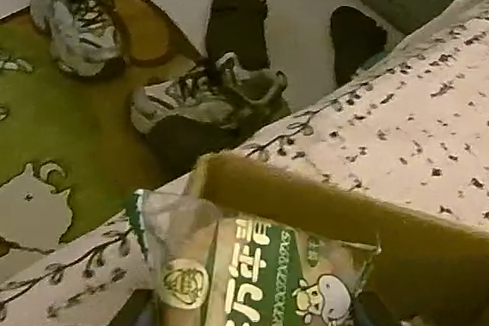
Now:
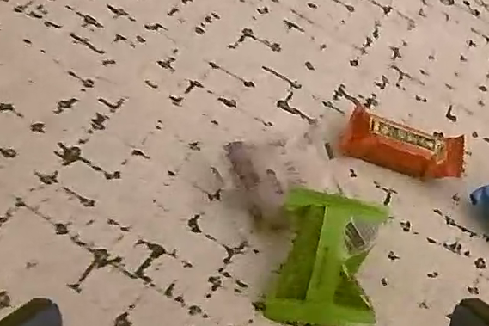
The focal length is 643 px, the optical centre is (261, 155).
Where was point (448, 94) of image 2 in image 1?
out of view
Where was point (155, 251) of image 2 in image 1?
out of view
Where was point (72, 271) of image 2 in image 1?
out of view
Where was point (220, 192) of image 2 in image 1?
out of view
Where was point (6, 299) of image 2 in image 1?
out of view
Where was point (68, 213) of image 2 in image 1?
out of view
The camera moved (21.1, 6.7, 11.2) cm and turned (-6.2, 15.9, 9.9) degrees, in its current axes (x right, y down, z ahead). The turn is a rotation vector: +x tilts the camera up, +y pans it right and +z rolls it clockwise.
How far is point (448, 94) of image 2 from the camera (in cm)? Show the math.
Match in image 1: out of view, so can't triangulate
Estimated depth: about 39.8 cm
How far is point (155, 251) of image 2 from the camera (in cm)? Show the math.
Match in image 1: out of view, so can't triangulate
Estimated depth: about 26.2 cm
